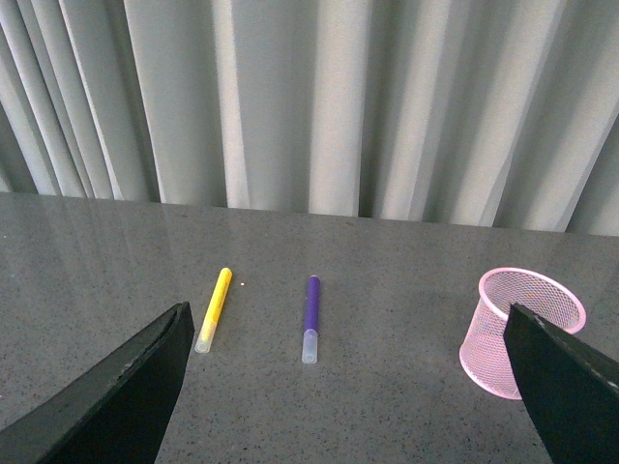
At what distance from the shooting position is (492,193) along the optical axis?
2.053 ft

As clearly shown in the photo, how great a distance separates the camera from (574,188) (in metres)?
0.621

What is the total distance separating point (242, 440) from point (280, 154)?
1.435 feet

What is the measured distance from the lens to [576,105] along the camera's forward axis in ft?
1.858

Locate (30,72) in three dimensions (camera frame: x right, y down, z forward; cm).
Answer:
(-41.0, -24.4, 56.2)

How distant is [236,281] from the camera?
0.508 meters

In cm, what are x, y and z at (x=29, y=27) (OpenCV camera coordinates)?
(-38.6, -29.0, 52.9)

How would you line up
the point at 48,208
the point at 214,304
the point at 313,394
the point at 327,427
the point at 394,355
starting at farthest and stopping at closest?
the point at 48,208 > the point at 214,304 > the point at 394,355 > the point at 313,394 > the point at 327,427

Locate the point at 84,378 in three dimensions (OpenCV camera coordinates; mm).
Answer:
(-41, 26, 70)

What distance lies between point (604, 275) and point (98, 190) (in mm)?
826

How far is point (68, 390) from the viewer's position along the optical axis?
0.068 m

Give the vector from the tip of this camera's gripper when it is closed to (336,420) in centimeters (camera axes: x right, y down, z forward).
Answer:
(1.5, 14.3, 24.3)

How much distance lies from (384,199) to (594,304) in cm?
33.0

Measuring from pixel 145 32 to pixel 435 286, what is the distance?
521 millimetres

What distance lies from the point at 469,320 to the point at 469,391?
0.345 feet

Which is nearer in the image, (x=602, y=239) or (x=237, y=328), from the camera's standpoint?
(x=237, y=328)

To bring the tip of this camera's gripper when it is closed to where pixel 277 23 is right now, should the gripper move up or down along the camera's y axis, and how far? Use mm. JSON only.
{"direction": "up", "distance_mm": 317}

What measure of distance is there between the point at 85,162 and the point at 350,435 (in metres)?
0.596

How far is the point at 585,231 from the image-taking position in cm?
69.8

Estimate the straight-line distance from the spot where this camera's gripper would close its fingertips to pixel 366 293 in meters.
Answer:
0.404

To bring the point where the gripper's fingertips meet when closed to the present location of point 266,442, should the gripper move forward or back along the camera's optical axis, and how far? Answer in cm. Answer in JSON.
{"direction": "forward", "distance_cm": 22.4}

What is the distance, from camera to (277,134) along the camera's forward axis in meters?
0.614

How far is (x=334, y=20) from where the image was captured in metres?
0.507

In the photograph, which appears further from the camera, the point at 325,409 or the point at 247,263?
the point at 247,263

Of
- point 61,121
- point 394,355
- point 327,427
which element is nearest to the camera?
point 327,427

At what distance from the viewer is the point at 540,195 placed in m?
0.651

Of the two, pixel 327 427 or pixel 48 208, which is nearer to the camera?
pixel 327 427
